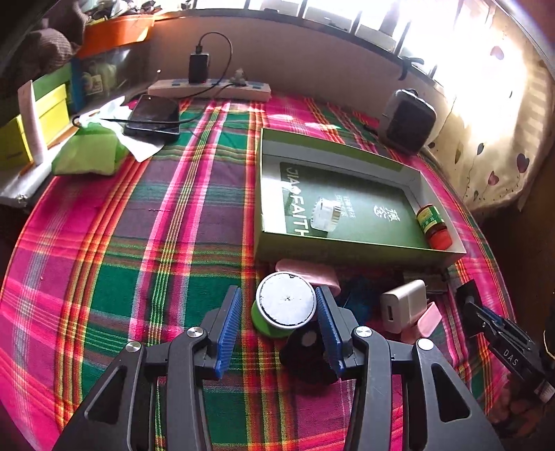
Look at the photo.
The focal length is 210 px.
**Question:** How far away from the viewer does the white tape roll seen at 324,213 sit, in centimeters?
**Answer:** That's 17 centimeters.

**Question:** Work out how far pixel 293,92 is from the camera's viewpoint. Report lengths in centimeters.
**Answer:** 47 centimeters, roughly.

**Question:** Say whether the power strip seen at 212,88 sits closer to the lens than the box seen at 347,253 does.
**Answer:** No

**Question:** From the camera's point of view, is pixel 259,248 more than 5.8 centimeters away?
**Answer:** Yes

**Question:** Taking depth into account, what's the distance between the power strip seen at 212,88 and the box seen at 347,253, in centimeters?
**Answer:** roughly 39 centimeters

